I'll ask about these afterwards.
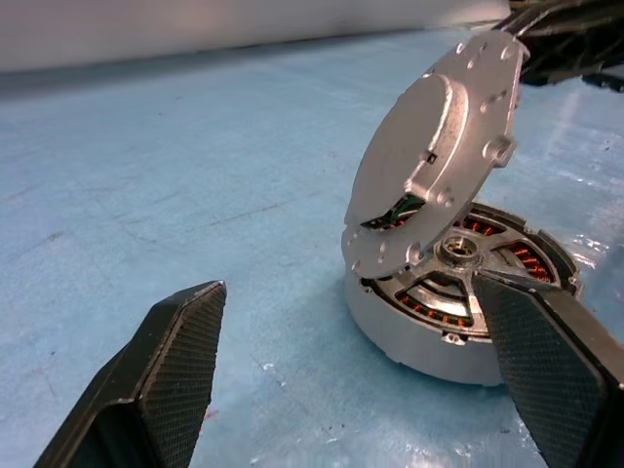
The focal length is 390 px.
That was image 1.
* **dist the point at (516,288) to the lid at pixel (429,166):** 4 centimetres.
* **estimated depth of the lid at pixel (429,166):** 11 centimetres.
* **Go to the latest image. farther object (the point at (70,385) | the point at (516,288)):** The point at (70,385).
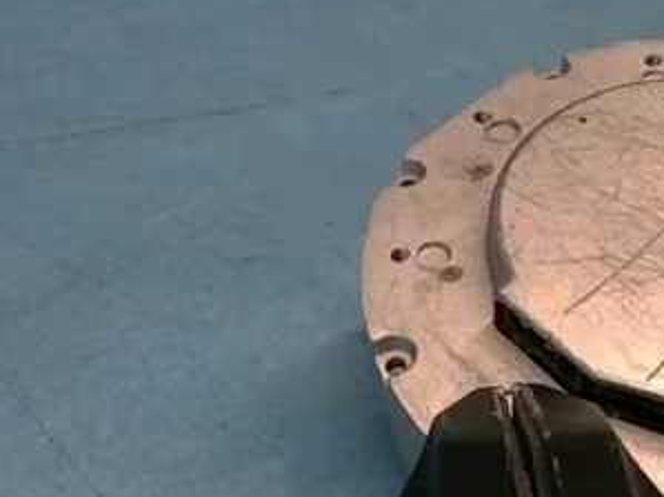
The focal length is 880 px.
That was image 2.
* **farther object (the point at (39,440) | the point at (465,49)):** The point at (465,49).
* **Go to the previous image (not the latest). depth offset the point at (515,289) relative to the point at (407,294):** -6 centimetres.
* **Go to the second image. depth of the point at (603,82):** 14 centimetres.
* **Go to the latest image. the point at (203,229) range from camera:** 17 centimetres.
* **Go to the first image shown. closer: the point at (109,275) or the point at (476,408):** The point at (476,408).
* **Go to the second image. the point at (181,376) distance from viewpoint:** 14 centimetres.
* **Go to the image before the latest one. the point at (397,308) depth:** 14 centimetres.
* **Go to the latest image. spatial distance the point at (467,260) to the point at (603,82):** 4 centimetres.
